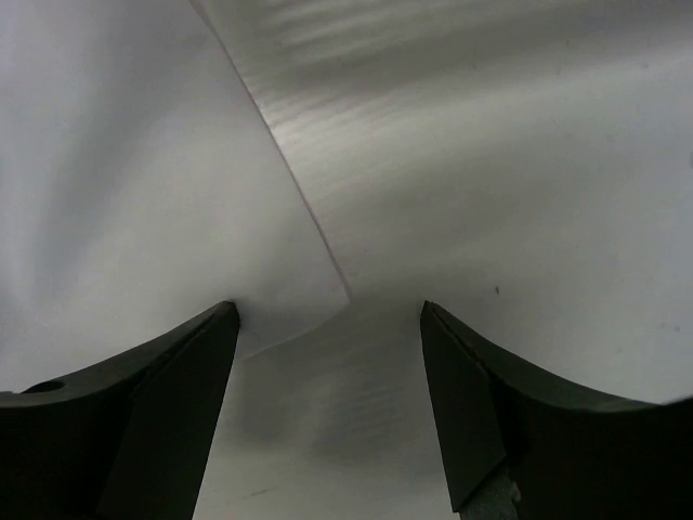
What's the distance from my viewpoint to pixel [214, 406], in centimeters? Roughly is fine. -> 12 cm
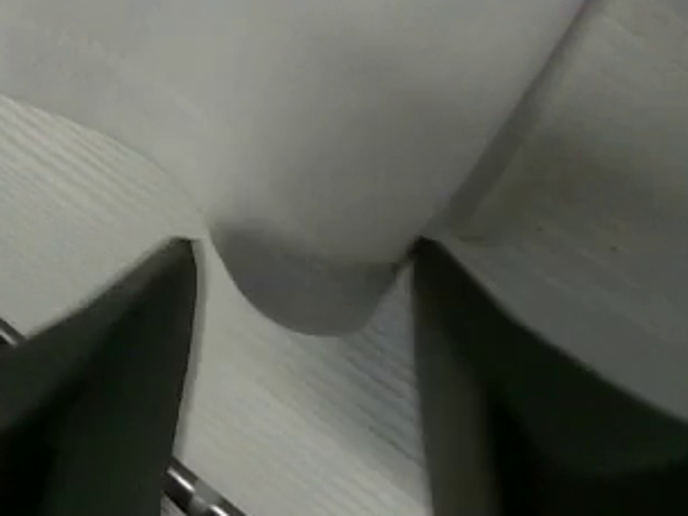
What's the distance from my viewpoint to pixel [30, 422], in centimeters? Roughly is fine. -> 7 cm
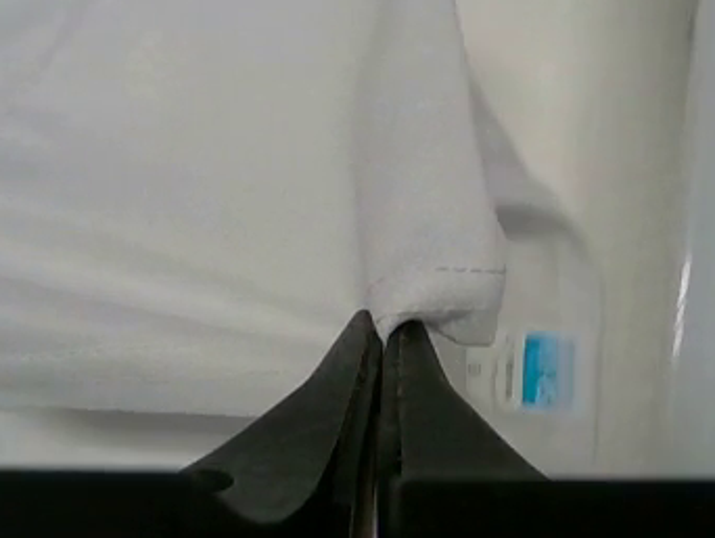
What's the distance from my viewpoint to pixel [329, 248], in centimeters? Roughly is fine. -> 20 cm
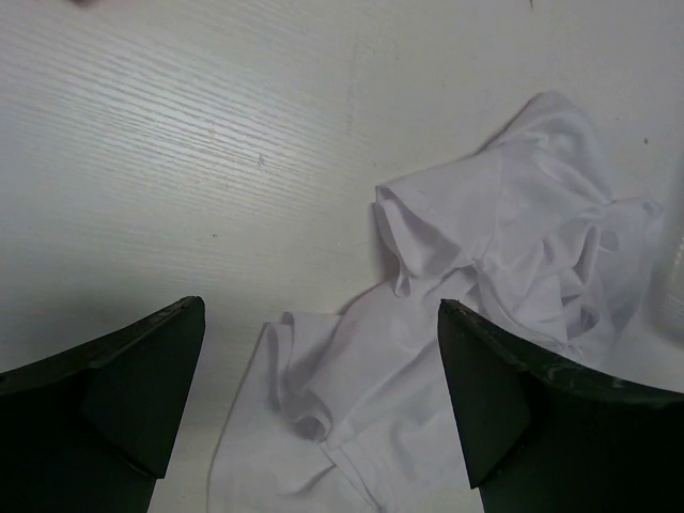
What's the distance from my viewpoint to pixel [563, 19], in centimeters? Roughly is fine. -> 35 cm
